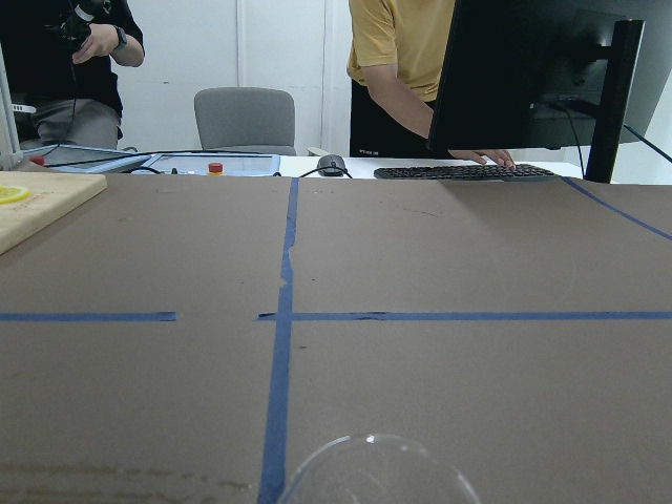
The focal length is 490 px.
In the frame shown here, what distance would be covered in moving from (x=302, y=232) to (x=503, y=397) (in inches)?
10.80

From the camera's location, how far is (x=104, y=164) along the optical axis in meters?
1.045

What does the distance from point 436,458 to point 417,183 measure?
51.8 cm

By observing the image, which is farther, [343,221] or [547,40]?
[547,40]

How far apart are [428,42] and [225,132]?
1.036 m

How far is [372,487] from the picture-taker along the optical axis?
0.200 metres

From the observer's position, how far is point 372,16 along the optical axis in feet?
4.121

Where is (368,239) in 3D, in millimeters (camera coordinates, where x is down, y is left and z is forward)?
(-10, -30, 473)

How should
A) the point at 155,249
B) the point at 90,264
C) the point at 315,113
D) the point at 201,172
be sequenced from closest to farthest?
the point at 90,264 < the point at 155,249 < the point at 201,172 < the point at 315,113

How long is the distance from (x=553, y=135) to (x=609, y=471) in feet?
2.431

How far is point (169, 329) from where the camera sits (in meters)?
0.307

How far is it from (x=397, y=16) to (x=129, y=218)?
1.099m

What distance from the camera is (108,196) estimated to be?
1.873ft

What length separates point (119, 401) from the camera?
0.242m

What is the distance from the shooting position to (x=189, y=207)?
1.791 feet

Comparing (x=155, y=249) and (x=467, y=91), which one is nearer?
(x=155, y=249)

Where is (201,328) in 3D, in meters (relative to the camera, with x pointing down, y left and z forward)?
(0.050, 0.087, 0.310)

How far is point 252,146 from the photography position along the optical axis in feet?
7.057

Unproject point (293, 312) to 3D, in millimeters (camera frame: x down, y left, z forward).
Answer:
(43, 30, 334)

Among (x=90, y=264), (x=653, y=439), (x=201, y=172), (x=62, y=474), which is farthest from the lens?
(x=201, y=172)

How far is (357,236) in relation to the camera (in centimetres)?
48.1

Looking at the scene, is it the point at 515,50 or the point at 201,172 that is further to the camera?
the point at 201,172

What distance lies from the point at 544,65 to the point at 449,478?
2.411ft
